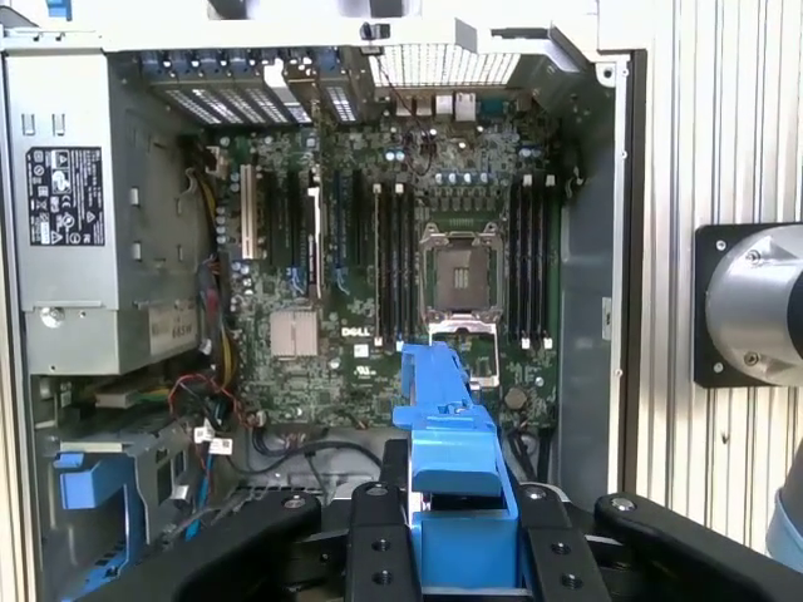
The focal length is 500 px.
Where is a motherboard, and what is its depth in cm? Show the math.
Location: (378, 237)
Endpoints: (223, 264), (557, 264)
Apparent size = 557 - 223 = 334 px
Real size ≈ 31.4 cm
Depth = focal length * real size / apparent size = 500 * 31.4 / 334 = 47.0 cm
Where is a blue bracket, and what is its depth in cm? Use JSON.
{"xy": [467, 548], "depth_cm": 10.4}
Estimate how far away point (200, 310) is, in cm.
45.8
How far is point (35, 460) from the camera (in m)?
0.35
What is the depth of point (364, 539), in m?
0.09
